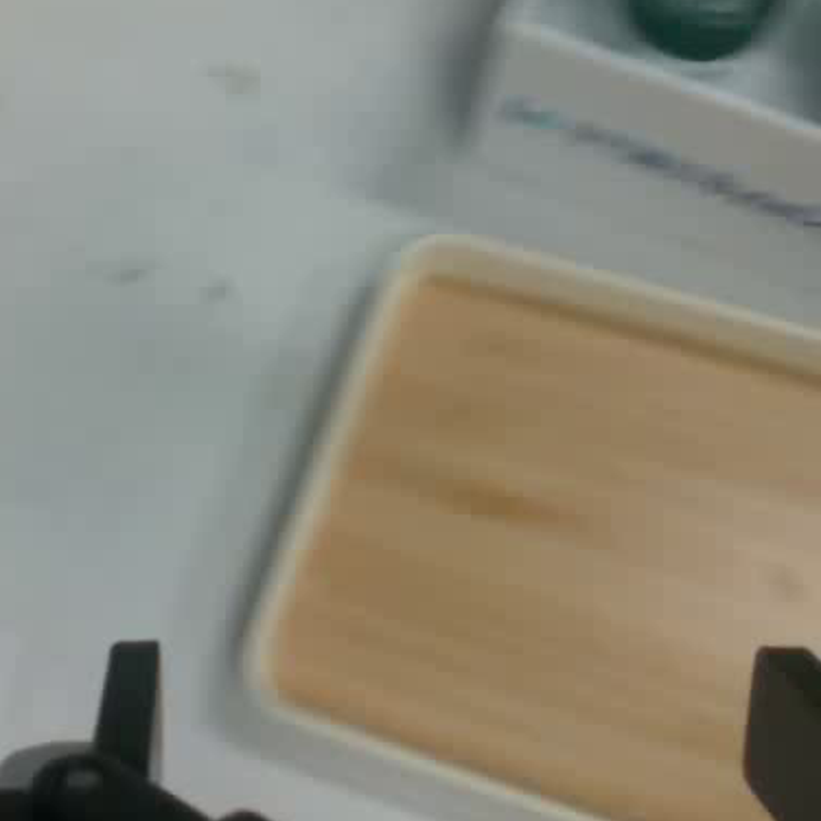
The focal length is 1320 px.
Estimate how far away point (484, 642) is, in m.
0.442
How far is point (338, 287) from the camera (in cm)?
49.8
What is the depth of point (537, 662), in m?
0.439
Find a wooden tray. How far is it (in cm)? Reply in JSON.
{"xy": [596, 576], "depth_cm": 45.0}
